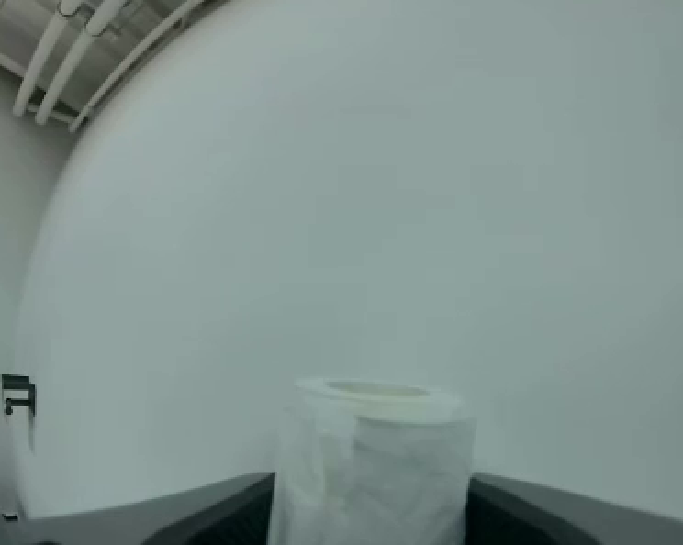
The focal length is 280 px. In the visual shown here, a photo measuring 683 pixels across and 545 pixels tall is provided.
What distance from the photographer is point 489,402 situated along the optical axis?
4.74 inches

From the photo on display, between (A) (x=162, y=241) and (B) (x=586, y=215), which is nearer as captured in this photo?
(B) (x=586, y=215)

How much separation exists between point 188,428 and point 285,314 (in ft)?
0.46

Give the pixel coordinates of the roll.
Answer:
(371, 479)

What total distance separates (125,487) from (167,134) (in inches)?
21.22

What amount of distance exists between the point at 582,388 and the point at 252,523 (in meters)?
0.16

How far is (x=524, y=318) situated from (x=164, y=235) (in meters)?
0.37

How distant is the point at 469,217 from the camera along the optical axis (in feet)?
0.54

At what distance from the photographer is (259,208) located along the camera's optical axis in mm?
249

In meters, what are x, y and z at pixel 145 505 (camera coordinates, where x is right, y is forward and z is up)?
(-0.059, 0.054, -0.063)

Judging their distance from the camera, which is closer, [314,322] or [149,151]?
[314,322]

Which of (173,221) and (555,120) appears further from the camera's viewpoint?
(173,221)

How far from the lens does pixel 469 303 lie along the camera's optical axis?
14.5 centimetres

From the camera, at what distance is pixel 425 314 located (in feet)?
0.50

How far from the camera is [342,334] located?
17.1cm

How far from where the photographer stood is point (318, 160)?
238mm

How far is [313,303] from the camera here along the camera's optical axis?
18.9cm

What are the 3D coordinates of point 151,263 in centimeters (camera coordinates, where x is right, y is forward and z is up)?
(-23.2, 31.4, 2.0)
